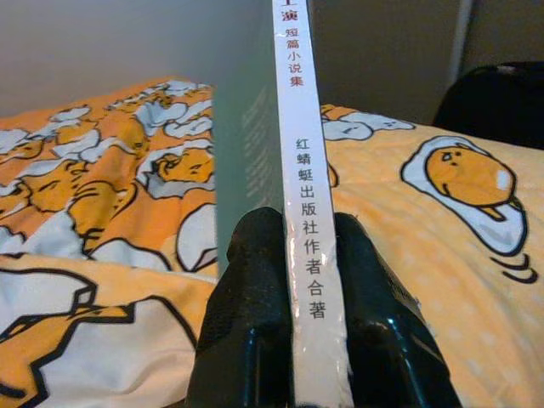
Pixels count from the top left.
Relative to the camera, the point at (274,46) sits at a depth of 9.0 cm.
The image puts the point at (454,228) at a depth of 37.2 cm.
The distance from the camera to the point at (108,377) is 23.4 cm.
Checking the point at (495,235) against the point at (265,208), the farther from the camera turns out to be the point at (495,235).
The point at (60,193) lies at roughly 54.4 cm from the camera.
